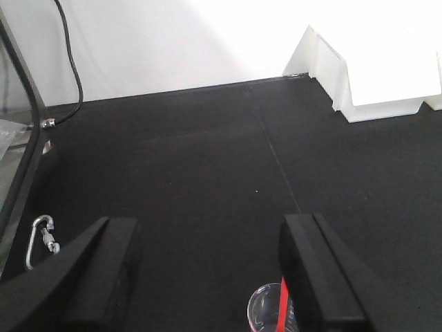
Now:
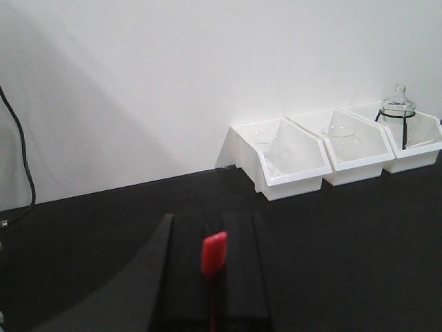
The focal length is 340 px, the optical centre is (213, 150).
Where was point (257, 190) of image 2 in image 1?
[335, 108]
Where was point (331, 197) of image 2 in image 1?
[432, 124]
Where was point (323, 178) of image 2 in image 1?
[424, 101]
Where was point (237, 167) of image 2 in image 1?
[310, 76]
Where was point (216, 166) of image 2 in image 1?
[284, 73]
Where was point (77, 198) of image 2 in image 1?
[127, 98]
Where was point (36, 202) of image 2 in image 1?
[84, 99]
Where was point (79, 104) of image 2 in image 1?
out of view
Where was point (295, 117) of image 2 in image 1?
[396, 16]
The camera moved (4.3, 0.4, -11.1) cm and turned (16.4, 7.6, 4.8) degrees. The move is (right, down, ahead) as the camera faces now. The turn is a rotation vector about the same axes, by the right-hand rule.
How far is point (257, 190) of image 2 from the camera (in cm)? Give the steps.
Same point in image 1: (335, 108)
Lens distortion: small
Without the rotation = (335, 108) rotated by (-16.4, -7.6, -4.8) degrees = (286, 198)
Disparity in x = 286 - 257 = 29 px
Pixels from centre = 286 - 213 = 73 px
Depth = (focal length × move right - pixels from centre × move ahead) / disparity = (340 × 4.3 - 73 × (-11.1)) / 29 = (1462 - (-810.3)) / 29 = 2272.3 / 29 = 78.4 cm
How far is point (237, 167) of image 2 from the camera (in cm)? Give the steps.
Same point in image 1: (310, 76)
Lens distortion: small
Without the rotation = (310, 76) rotated by (-16.4, -7.6, -4.8) degrees = (259, 170)
Disparity in x = 259 - 237 = 22 px
Pixels from centre = 259 - 213 = 46 px
Depth = (focal length × move right - pixels from centre × move ahead) / disparity = (340 × 4.3 - 46 × (-11.1)) / 22 = (1462 - (-510.6)) / 22 = 1972.6 / 22 = 89.7 cm
